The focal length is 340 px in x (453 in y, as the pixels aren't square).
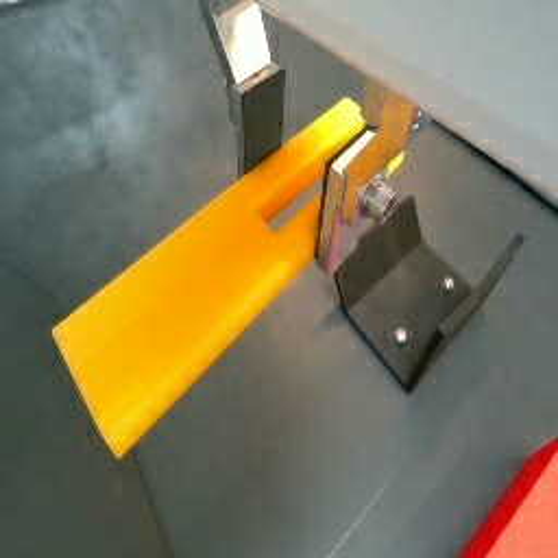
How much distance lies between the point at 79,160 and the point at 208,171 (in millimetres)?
123

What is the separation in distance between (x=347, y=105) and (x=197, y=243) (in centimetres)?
10.1

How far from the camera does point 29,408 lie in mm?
225

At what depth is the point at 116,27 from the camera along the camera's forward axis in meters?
0.329

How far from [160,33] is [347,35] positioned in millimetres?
340

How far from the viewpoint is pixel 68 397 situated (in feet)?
0.826

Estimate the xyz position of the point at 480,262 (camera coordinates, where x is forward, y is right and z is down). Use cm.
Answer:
(37.0, 22.7, -1.6)

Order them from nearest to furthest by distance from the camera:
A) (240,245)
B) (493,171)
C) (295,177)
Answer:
(240,245), (295,177), (493,171)

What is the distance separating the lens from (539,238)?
38.9cm

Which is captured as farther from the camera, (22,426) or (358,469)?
(358,469)

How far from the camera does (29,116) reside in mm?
299

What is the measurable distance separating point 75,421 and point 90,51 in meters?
0.253

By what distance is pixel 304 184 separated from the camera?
0.159m

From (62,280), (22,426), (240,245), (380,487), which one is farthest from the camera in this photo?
(62,280)

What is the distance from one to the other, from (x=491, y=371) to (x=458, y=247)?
0.116 m

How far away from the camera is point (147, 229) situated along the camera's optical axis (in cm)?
34.3

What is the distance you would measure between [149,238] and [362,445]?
247 millimetres

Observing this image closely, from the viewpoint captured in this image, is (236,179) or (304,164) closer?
(304,164)

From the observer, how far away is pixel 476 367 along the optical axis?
31.0 centimetres

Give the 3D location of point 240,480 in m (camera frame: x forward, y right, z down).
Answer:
(0.259, -0.024, 0.114)

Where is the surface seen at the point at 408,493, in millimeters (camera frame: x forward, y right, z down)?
(258, 104, 121)

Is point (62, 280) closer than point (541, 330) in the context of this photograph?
Yes

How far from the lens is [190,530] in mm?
242
